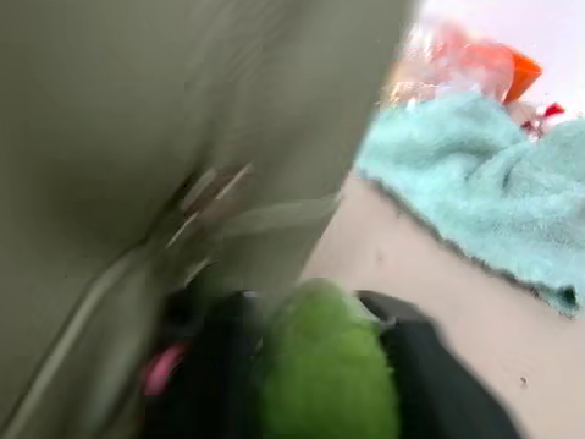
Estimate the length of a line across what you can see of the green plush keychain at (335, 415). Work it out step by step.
Real span ≈ 1.8 cm
Edge pixels: (260, 415), (397, 415)
Span in the image = 397 − 260 = 137 px
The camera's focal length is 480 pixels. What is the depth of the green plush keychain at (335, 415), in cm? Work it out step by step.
Depth = focal length × real span / span in the image = 480 × 1.8 / 137 = 6.3 cm
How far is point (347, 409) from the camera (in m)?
0.063
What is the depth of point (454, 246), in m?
0.271
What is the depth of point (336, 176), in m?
0.118
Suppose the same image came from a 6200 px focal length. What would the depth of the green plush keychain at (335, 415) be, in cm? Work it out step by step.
Depth = focal length × real span / span in the image = 6200 × 1.8 / 137 = 81.5 cm
